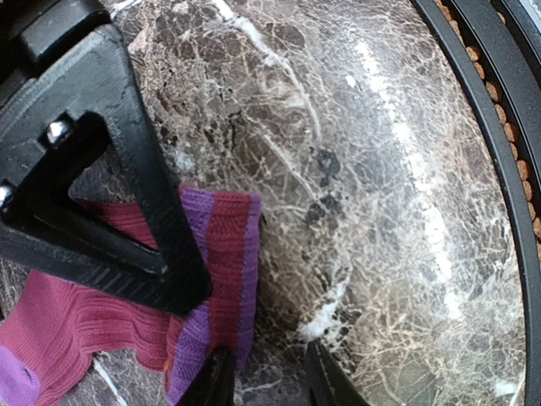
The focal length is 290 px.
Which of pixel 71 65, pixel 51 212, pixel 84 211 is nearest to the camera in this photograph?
pixel 71 65

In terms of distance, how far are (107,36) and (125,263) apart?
0.202 feet

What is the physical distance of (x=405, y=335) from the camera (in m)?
0.091

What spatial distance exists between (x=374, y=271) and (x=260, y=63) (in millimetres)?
90

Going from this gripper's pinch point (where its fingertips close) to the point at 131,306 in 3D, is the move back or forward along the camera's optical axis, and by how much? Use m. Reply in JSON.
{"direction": "forward", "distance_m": 0.020}

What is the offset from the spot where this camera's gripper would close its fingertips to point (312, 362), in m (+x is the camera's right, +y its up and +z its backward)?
(0.014, 0.002, 0.007)

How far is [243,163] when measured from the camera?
0.353ft

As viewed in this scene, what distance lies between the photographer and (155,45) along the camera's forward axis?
121mm

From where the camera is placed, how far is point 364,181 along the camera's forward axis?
0.316ft

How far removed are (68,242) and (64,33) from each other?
0.053 meters

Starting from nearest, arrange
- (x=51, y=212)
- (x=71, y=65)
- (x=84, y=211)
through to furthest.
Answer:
(x=71, y=65)
(x=51, y=212)
(x=84, y=211)

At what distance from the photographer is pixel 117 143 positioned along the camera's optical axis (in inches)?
2.52

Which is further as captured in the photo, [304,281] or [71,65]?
[304,281]

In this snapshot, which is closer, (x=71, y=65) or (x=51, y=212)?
(x=71, y=65)

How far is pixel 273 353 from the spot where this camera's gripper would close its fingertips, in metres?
0.012

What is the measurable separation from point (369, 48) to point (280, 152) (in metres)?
0.055

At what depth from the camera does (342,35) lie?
0.323 ft

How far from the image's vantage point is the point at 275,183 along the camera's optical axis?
0.343 ft

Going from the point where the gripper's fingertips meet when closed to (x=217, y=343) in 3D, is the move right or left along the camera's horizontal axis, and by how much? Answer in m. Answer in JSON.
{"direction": "left", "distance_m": 0.018}

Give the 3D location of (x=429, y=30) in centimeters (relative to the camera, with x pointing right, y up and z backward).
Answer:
(6.7, 7.0, -8.9)

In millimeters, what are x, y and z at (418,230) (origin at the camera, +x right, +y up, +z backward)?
(54, -9, -91)

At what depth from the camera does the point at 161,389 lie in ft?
0.383

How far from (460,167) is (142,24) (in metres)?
0.162

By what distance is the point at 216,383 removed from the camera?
69mm

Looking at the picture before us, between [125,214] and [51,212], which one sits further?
[125,214]

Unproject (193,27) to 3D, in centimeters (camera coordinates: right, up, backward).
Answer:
(-3.2, 8.2, -11.6)
